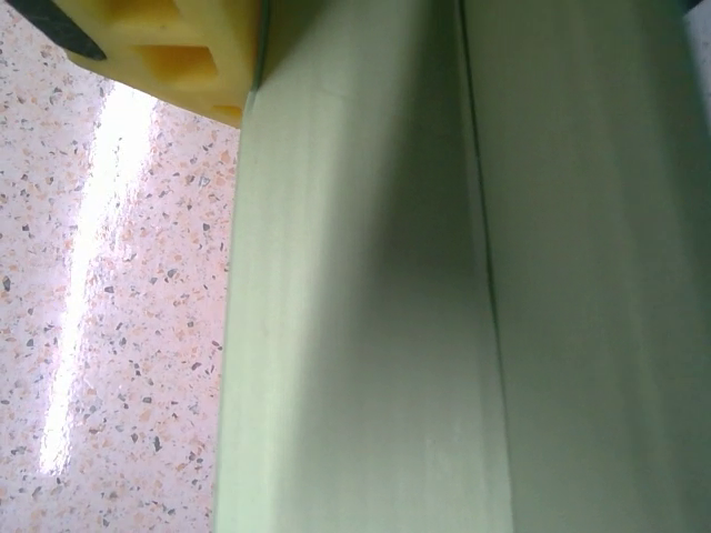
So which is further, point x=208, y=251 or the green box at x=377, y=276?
point x=208, y=251
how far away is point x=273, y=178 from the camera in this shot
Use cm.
6.6
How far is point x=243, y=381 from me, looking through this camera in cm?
6.2
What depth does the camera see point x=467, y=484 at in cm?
4.9
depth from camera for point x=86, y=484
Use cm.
16.6
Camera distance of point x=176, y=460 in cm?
17.1
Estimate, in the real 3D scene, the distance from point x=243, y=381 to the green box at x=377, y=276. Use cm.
2.5
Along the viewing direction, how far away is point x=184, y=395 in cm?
17.3
